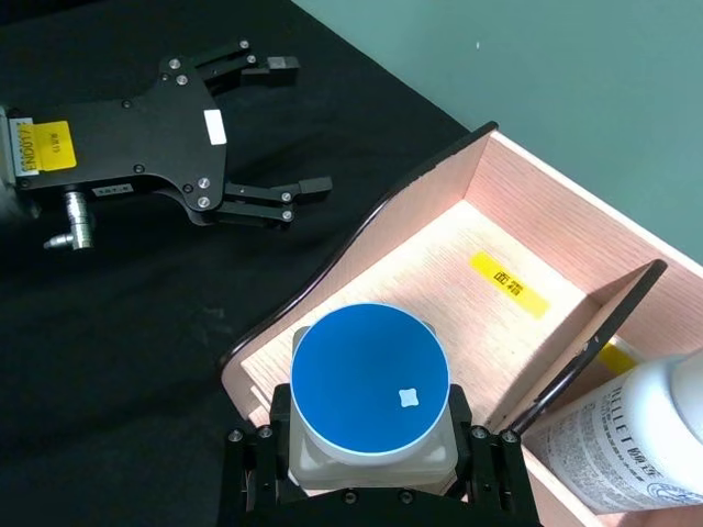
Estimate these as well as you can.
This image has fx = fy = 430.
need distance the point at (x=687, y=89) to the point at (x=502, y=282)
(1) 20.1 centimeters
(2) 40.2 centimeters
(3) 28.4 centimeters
1
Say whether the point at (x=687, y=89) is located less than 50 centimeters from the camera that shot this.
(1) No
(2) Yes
2
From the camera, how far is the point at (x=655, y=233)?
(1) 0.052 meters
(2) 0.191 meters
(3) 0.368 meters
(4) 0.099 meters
3
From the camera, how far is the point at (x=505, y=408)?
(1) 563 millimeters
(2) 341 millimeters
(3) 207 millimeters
3
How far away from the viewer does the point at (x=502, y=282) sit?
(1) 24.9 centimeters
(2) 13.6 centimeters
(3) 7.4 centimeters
1
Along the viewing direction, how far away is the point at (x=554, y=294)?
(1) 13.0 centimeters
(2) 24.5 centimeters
2
